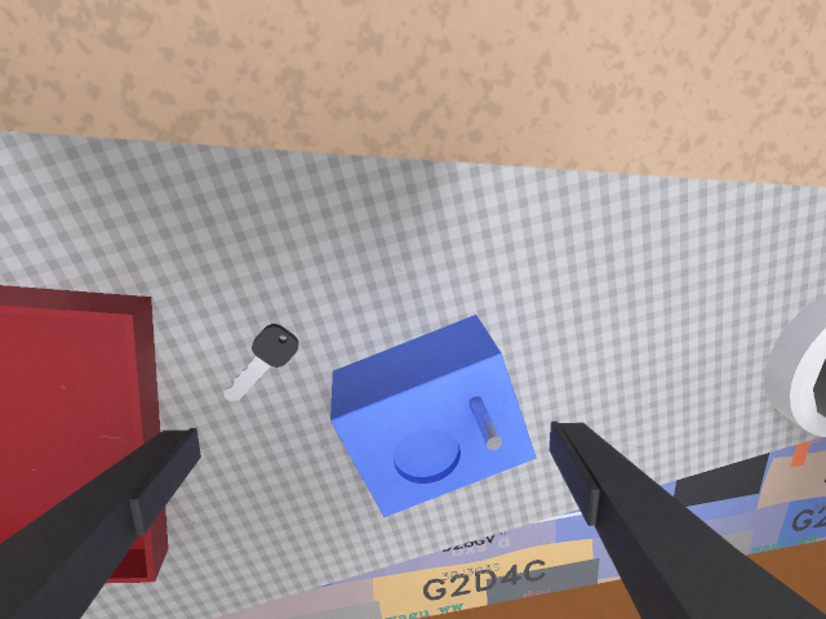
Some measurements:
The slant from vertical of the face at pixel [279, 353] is 90°.
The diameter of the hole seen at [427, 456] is 3.0 cm.
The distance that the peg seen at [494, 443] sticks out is 2.7 cm.
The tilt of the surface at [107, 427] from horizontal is 0°.
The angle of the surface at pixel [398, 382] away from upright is 0°.
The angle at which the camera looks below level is 66°.
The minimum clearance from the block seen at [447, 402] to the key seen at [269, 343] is 2.1 cm.
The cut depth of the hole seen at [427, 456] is 0.4 cm.
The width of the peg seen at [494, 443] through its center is 0.6 cm.
